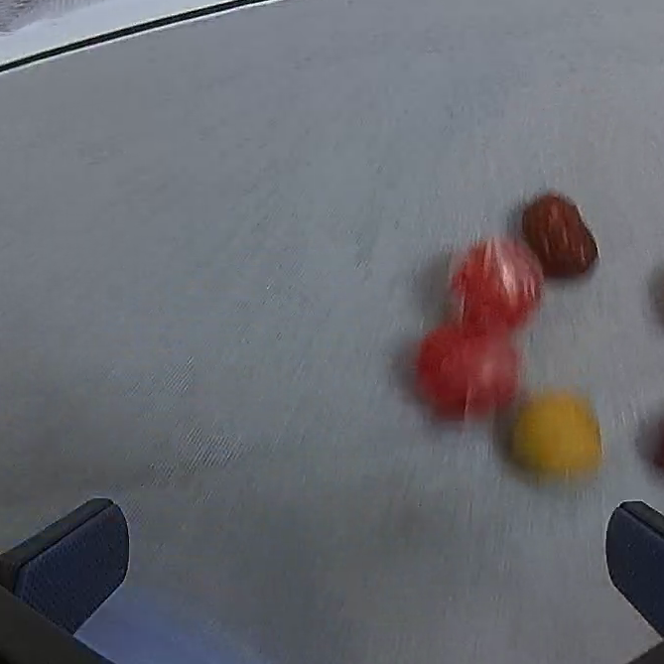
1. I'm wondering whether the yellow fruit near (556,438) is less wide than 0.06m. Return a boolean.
True
